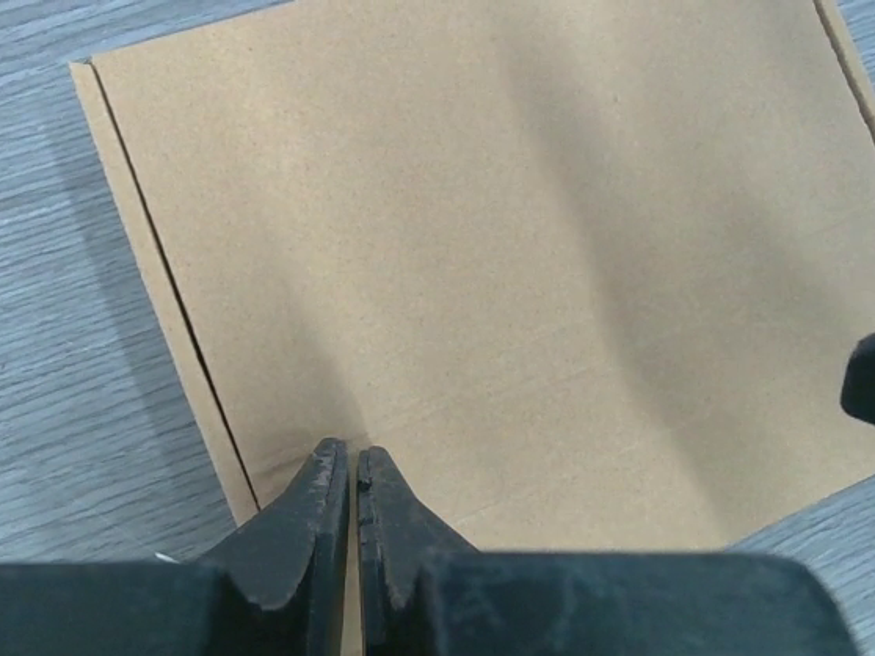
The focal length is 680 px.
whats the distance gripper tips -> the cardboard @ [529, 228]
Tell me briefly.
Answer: About 7.3 centimetres from the cardboard @ [529, 228].
